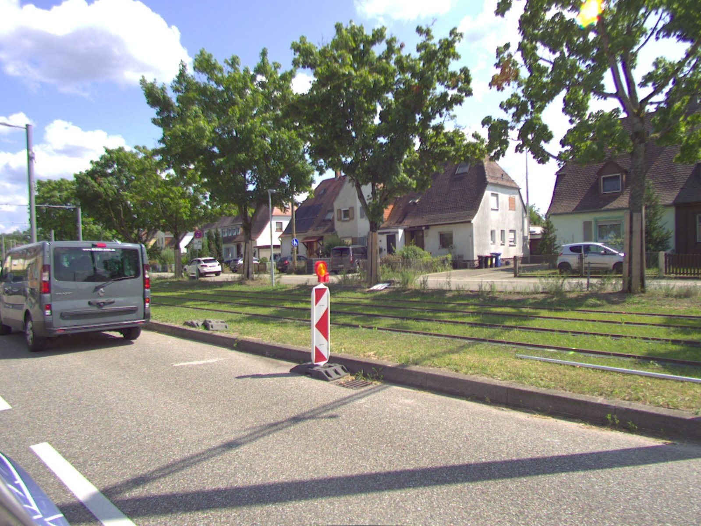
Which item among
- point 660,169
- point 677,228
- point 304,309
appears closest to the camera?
point 304,309

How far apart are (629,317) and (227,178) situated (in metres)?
25.2

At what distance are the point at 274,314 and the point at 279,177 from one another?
61.6 ft

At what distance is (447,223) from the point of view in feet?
103

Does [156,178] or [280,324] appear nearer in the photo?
[280,324]

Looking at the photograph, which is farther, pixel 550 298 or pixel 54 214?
pixel 54 214

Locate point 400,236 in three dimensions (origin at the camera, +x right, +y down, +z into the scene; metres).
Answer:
(3.85, -1.94, 33.44)

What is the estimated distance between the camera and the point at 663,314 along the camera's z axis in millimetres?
9367

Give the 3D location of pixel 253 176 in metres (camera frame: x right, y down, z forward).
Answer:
(-5.23, -4.56, 23.92)

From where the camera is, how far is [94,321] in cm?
743

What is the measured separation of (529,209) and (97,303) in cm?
3439

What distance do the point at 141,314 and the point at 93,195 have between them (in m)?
36.2

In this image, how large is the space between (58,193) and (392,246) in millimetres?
45867

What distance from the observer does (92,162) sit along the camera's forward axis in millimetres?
38634

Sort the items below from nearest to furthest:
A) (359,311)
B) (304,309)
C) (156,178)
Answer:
(359,311) → (304,309) → (156,178)

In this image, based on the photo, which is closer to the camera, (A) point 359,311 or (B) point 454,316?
(B) point 454,316

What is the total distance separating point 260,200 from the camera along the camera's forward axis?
84.8 ft

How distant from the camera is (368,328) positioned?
9.20 metres

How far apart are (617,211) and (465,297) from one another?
15.3 metres

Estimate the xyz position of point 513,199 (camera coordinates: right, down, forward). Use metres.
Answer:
(13.05, -4.92, 34.59)

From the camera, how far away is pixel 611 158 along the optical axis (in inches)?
505

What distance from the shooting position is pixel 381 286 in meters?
17.8

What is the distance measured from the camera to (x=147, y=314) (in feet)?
26.3
